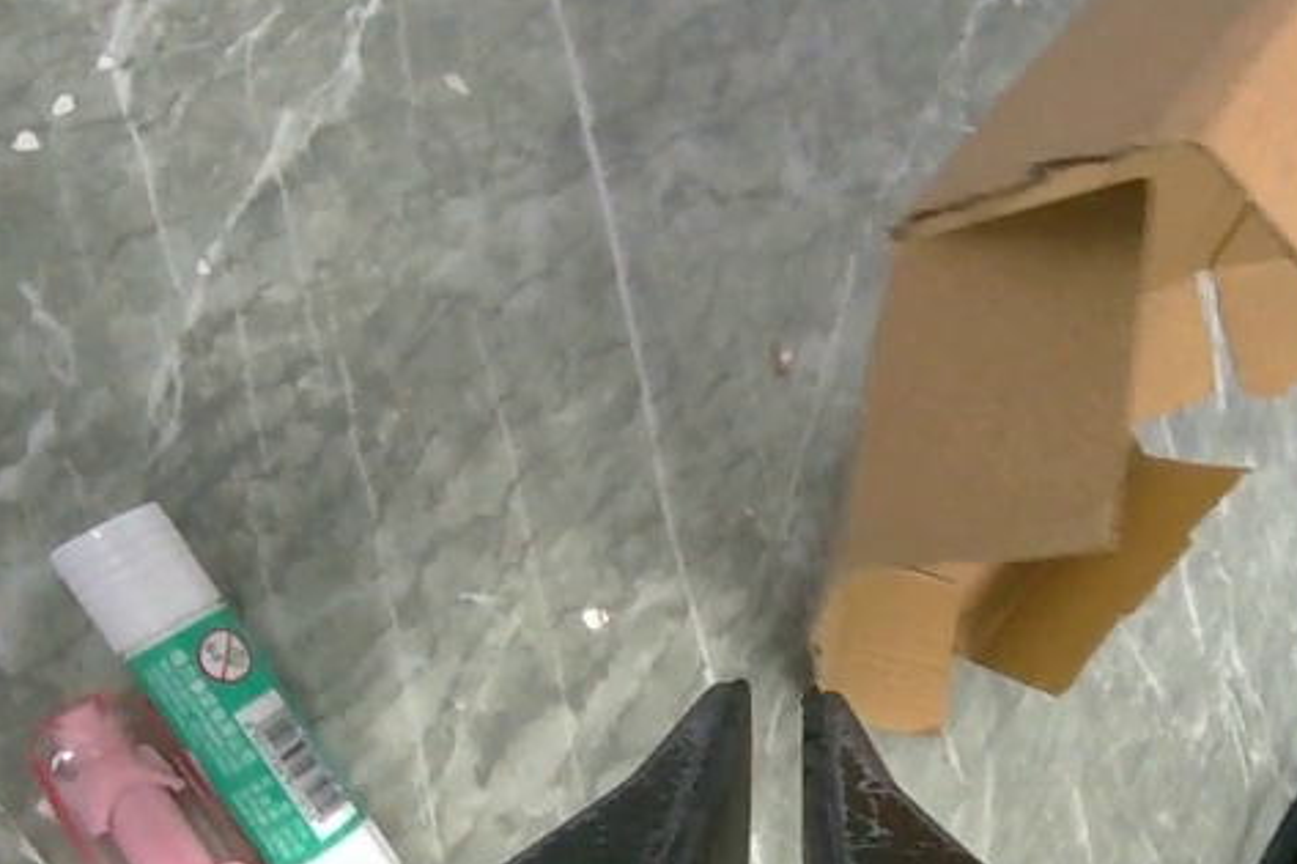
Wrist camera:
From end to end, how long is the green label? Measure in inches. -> 1.8
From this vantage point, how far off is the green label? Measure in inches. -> 8.1
